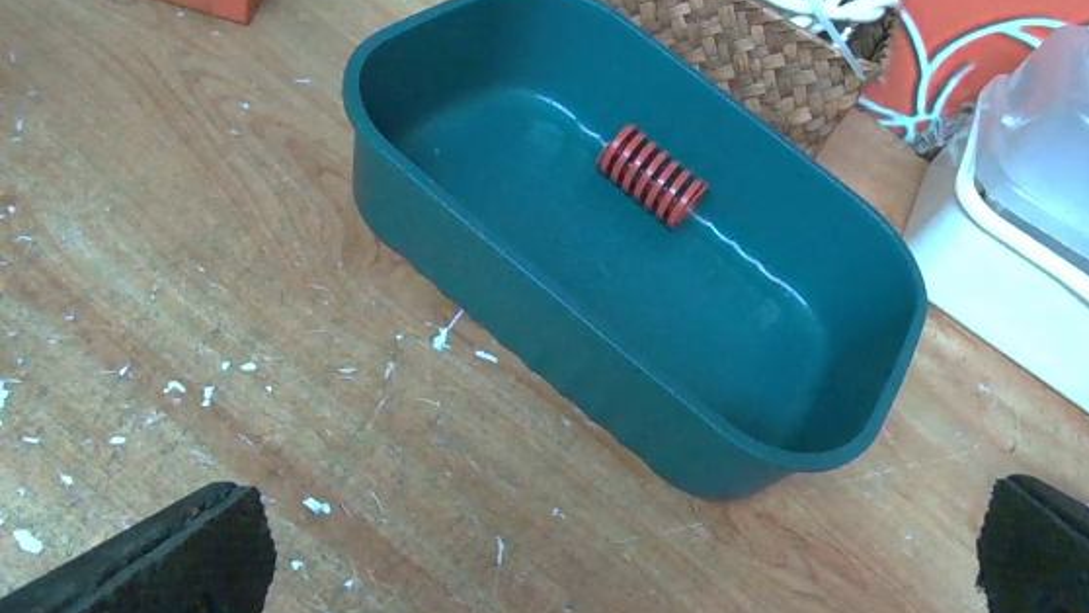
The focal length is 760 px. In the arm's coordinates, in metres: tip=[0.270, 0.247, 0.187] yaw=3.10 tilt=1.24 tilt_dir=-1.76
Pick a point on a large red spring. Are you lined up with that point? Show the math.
Large red spring: at (635, 164)
Where the gripper would land if it went straight down: below the image
Gap right in the image ≈ 0.061 m
Gap up in the image ≈ 0.243 m
Image right, in the arm's axes = (cos(yaw), sin(yaw)) = (cos(3.10), sin(3.10)) = (-0.999, 0.042)
Image up, in the arm's axes = (-sin(yaw), cos(yaw)) = (-0.042, -0.999)
Move = gap right * image right + gap up * image up = 0.061 * (-0.999, 0.042) + 0.243 * (-0.042, -0.999) = (-0.071, -0.240) m
New position = tip + move = (0.270, 0.247) + (-0.071, -0.240) = (0.199, 0.007) m
Length of the move = sqrt((-0.071)^2 + (-0.240)^2) = 0.250 m
Lined up (within 0.02 m)? 0.250 >= 0.02, so no
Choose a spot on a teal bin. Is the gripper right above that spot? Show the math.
Teal bin: at (738, 340)
Where the gripper would land if it went straight down: below the image
Gap right in the image ≈ 0.124 m
Gap up in the image ≈ 0.170 m
Image right, in the arm's axes = (cos(yaw), sin(yaw)) = (cos(3.10), sin(3.10)) = (-0.999, 0.042)
Image up, in the arm's axes = (-sin(yaw), cos(yaw)) = (-0.042, -0.999)
Move = gap right * image right + gap up * image up = 0.124 * (-0.999, 0.042) + 0.170 * (-0.042, -0.999) = (-0.131, -0.165) m
New position = tip + move = (0.270, 0.247) + (-0.131, -0.165) = (0.139, 0.082) m
Length of the move = sqrt((-0.131)^2 + (-0.165)^2) = 0.211 m
Lined up (within 0.02 m)? 0.211 >= 0.02, so no
